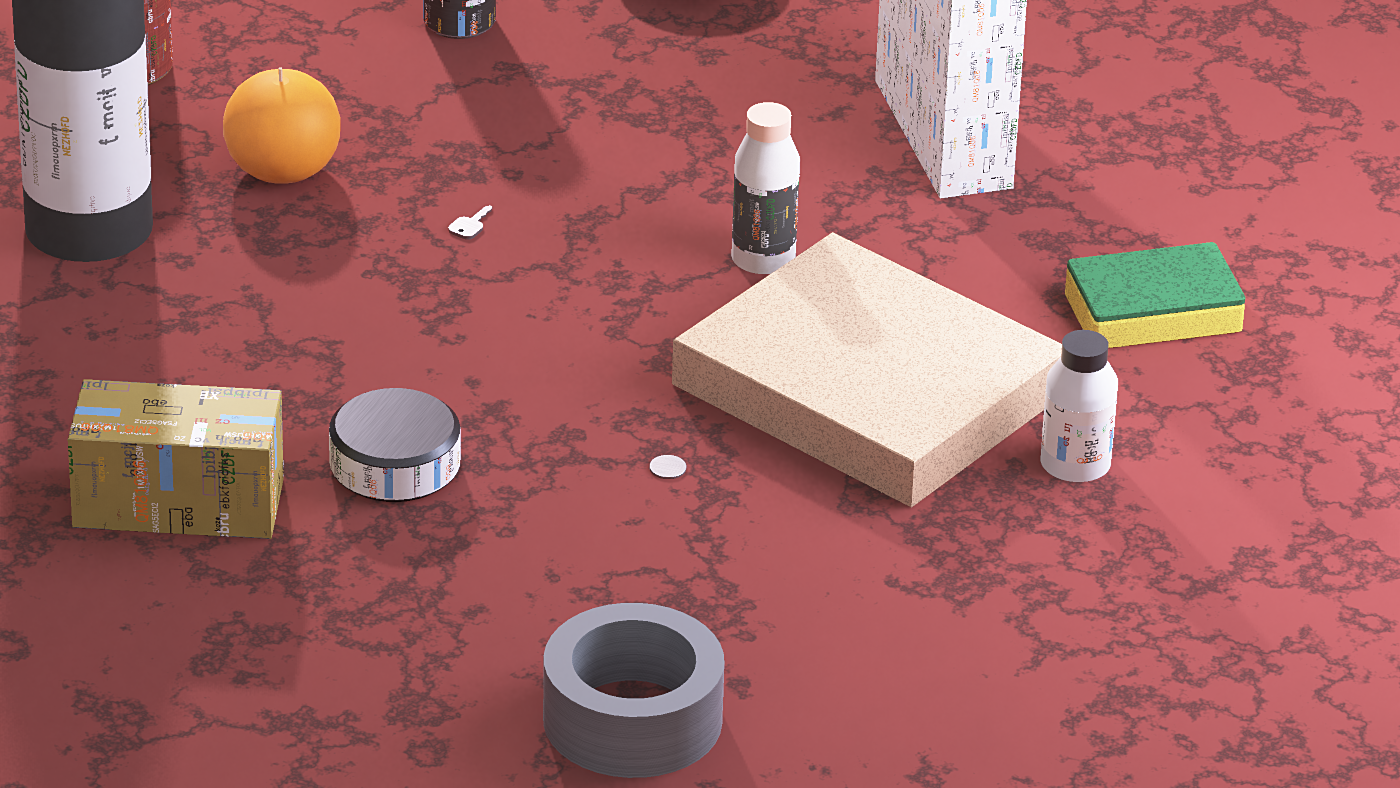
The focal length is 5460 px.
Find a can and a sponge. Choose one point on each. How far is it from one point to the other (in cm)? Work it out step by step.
Can: at (394, 445), depth ≈ 351.7 cm
Sponge: at (1156, 294), depth ≈ 368.5 cm
Gap in the image plane ≈ 51.5 cm
Depth gap = 368.5 − 351.7 = 16.8 cm
Total distance = √(gap in the image plane² + depth gap²) = √(51.5² + 16.8²) = 54.2 cm
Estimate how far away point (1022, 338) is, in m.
3.626
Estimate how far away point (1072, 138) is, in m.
3.889
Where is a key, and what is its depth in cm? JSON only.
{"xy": [469, 225], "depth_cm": 377.7}
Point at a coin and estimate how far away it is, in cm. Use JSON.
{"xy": [667, 467], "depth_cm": 356.0}
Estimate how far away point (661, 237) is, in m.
3.776
